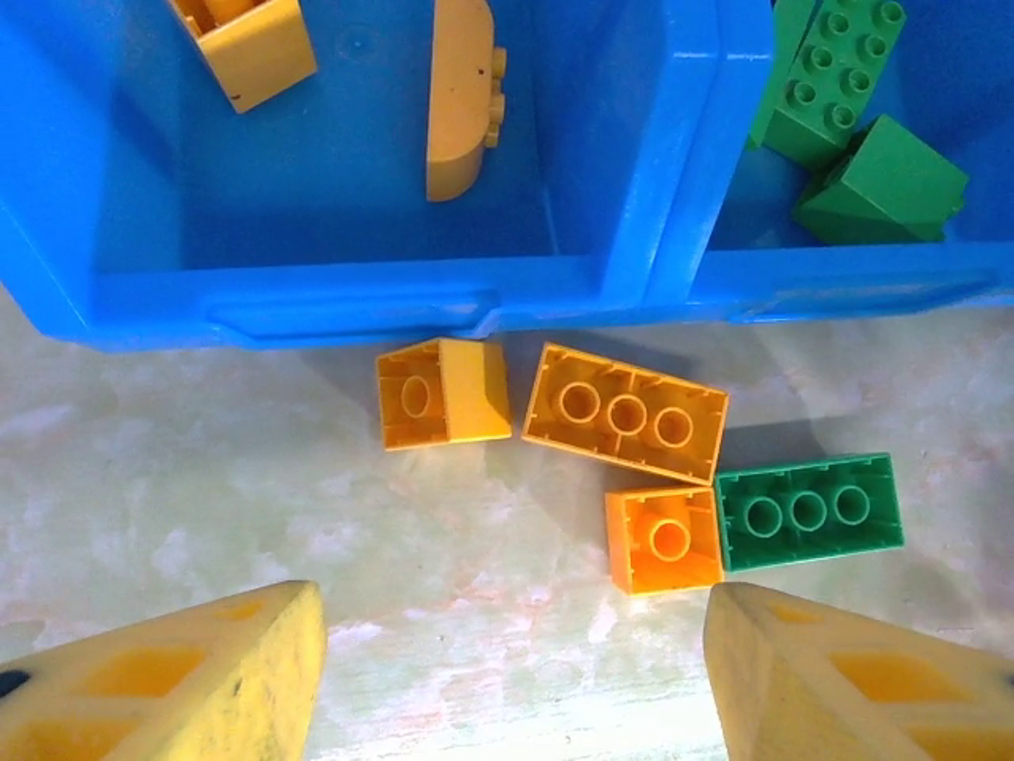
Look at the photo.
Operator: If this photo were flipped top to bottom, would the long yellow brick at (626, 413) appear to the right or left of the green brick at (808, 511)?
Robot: Left.
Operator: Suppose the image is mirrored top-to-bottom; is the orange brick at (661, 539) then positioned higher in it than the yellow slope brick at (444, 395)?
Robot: Yes.
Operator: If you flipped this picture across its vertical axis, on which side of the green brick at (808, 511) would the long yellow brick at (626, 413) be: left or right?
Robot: Right.
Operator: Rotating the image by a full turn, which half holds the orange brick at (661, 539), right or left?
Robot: Right.
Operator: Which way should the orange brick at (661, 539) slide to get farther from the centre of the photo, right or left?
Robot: Right.
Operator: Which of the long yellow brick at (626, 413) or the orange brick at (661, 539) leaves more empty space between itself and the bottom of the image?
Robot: The long yellow brick.
